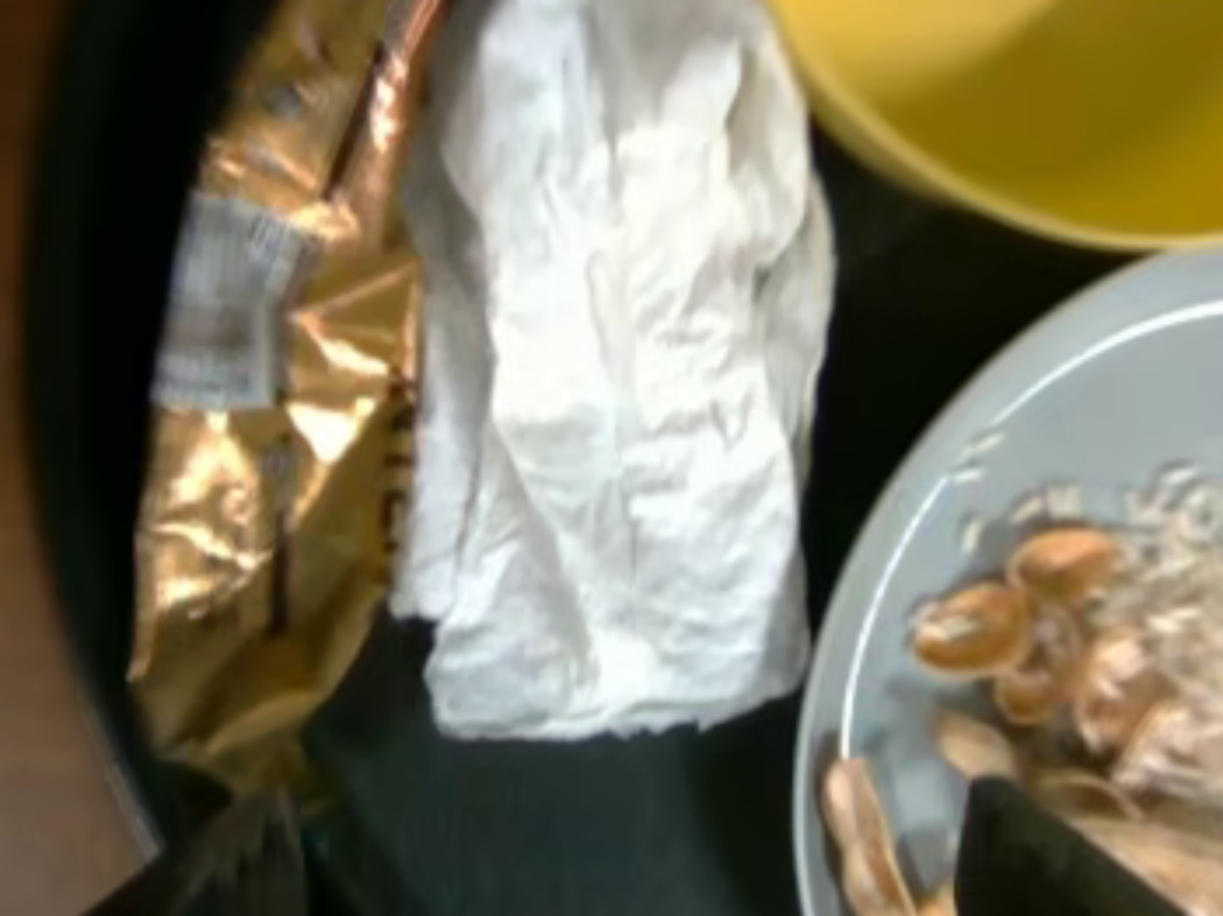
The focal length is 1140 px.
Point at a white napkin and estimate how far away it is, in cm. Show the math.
Position in the image: (602, 333)
Edge pixels: (422, 270), (834, 280)
Apparent span = √((834 − 422)² + (280 − 270)²) = 412 px
Real span ≈ 6.3 cm
Depth = focal length × real span ÷ apparent span = 1140 × 6.3 ÷ 412 = 17.4 cm
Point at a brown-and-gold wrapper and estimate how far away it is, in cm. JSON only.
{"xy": [270, 333], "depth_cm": 16.6}
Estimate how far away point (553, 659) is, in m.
0.184
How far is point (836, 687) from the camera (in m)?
0.185
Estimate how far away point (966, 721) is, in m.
0.194
